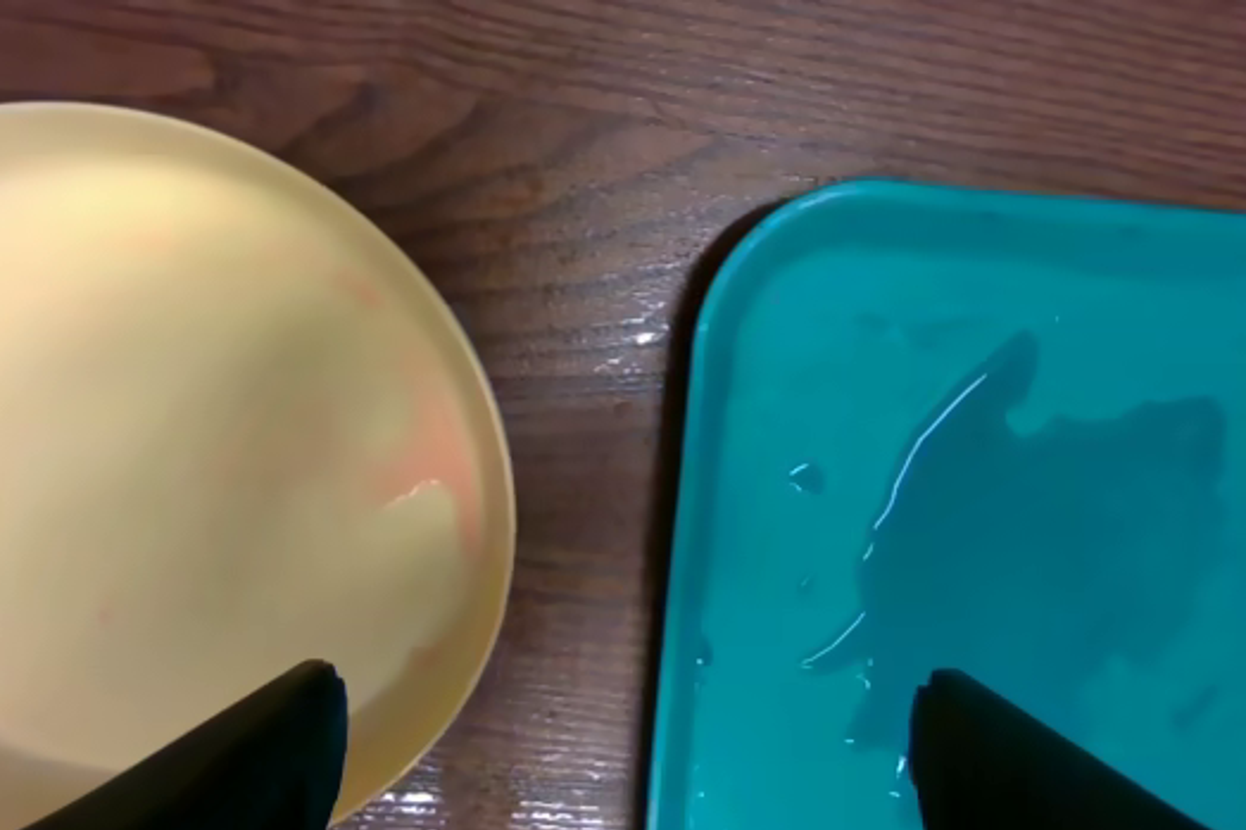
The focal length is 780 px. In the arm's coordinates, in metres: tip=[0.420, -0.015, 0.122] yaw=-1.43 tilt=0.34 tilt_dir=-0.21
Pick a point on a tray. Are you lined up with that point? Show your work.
Tray: at (783, 714)
Spot straight below the gripper: (573, 487)
Offset right in the image ~ 0.065 m
Offset up in the image ~ -0.072 m
Image right, in the arm's axes = (cos(yaw), sin(yaw)) = (cos(-1.43), sin(-1.43)) = (0.140, -0.990)
Image up, in the arm's axes = (-sin(yaw), cos(yaw)) = (0.990, 0.140)
Move = offset right * image right + offset up * image up = 0.065 * (0.140, -0.990) + (-0.072) * (0.990, 0.140) = (-0.062, -0.074) m
Target = tip + move = (0.420, -0.015) + (-0.062, -0.074) = (0.358, -0.089) m
Length of the move = sqrt((-0.062)**2 + (-0.074)**2) = 0.097 m
Lined up (within 0.02 m)? 0.097 >= 0.02, so no
